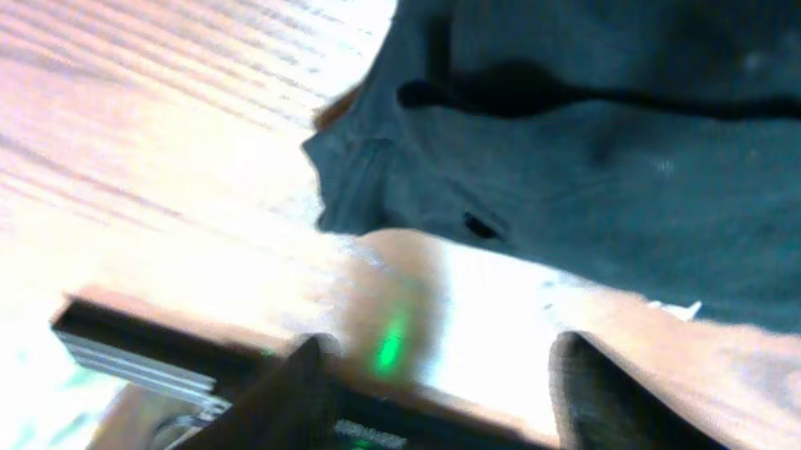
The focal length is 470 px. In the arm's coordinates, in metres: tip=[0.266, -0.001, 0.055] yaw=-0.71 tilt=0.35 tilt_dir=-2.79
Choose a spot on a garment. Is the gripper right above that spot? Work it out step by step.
Garment: at (623, 122)
Going straight down, the gripper lands at: (482, 149)
Offset right in the image ≈ 0.033 m
Offset up in the image ≈ 0.027 m
Image right, in the arm's axes = (cos(yaw), sin(yaw)) = (cos(-0.71), sin(-0.71)) = (0.758, -0.652)
Image up, in the arm's axes = (-sin(yaw), cos(yaw)) = (0.652, 0.758)
Move = offset right * image right + offset up * image up = 0.033 * (0.758, -0.652) + 0.027 * (0.652, 0.758) = (0.043, -0.001) m
New position = tip + move = (0.266, -0.001) + (0.043, -0.001) = (0.309, -0.002) m
Length of the move = sqrt(0.043^2 + (-0.001)^2) = 0.043 m
Lined up (within 0.02 m)? 0.043 >= 0.02, so no
